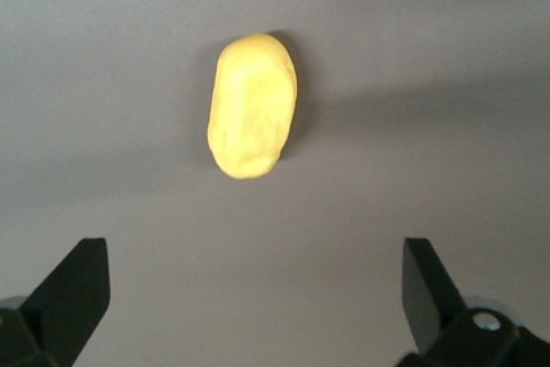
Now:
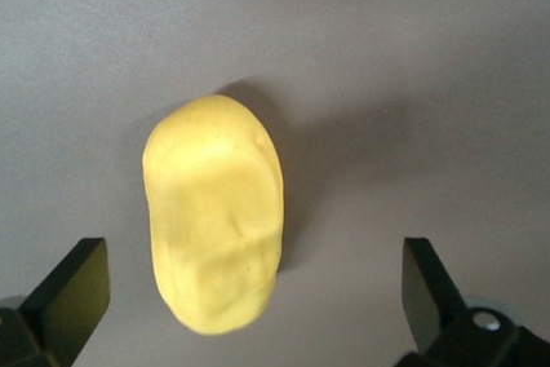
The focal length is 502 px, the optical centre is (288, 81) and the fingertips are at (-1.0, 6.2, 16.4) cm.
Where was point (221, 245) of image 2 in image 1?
[254, 121]
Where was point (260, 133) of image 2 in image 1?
[290, 63]
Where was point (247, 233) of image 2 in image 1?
[271, 117]
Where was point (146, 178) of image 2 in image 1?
[218, 74]
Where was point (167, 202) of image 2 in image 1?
[227, 89]
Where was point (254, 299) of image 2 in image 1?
[268, 158]
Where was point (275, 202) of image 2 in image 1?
[291, 103]
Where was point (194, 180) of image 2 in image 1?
[248, 82]
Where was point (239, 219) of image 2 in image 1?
[268, 108]
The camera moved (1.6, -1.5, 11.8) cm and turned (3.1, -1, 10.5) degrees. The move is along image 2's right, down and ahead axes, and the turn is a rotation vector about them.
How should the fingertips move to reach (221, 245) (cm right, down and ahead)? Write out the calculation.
In image 1: (254, 121)
Lens distortion: small
Without the rotation = (254, 121) rotated by (-3.1, 1, -10.5) degrees = (273, 153)
Shift in y = 153 − 245 = -92 px
Pixels from centre = 153 − 81 = 72 px
Depth = (focal length × move down − pixels from centre × move ahead) / shift = (502 × (-1.5) − 72 × 11.8) / (-92) = (-753 − 849.6) / (-92) = -1602.6 / (-92) = 17.4 cm
Right of the camera = (x − centre x) × depth / focal length = (221 − 288) × 17.4 / 502 = -2.3 cm
Down from the camera = (y − centre y) × depth / focal length = (245 − 81) × 17.4 / 502 = 5.7 cm
Offset = (right, down, depth) − fingertips = (-2.3, 5.7, 17.4) − (-1.0, 6.2, 16.4) = (-1.3, -0.5, 1.0) cm
Would the fingertips close on that exact spot? maybe
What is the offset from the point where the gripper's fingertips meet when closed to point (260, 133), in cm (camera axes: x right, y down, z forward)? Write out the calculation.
In image 1: (290, 63)
Lens distortion: small
Without the rotation = (290, 63) rotated by (-3.1, 1, -10.5) degrees = (298, 89)
Shift in y = 89 − 133 = -44 px
Pixels from centre = 89 − 81 = 8 px
Depth = (focal length × move down − pixels from centre × move ahead) / shift = (502 × (-1.5) − 8 × 11.8) / (-44) = (-753 − 94.4) / (-44) = -847.4 / (-44) = 19.3 cm
Right of the camera = (x − centre x) × depth / focal length = (260 − 288) × 19.3 / 502 = -1.1 cm
Down from the camera = (y − centre y) × depth / focal length = (133 − 81) × 19.3 / 502 = 2.0 cm
Offset = (right, down, depth) − fingertips = (-1.1, 2.0, 19.3) − (-1.0, 6.2, 16.4) = (-0.1, -4.2, 2.9) cm
Would the fingertips close on that exact spot? no
